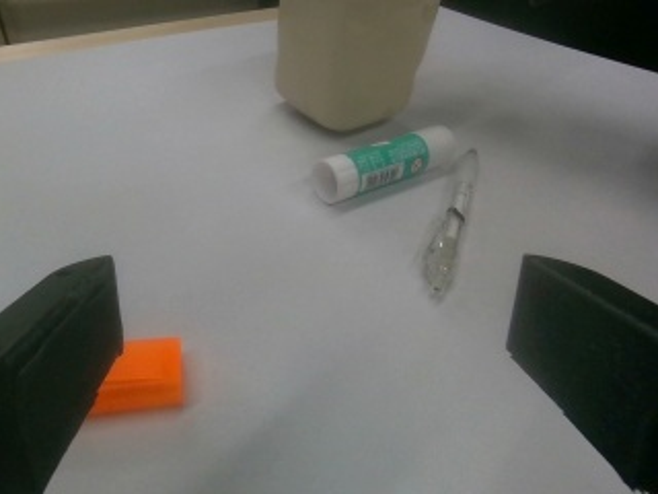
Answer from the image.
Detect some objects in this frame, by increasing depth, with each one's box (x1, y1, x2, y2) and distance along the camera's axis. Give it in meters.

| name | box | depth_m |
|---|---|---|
| clear plastic pen | [424, 148, 479, 298] | 0.223 |
| white green glue stick | [313, 126, 454, 204] | 0.248 |
| beige plastic container | [276, 0, 440, 132] | 0.271 |

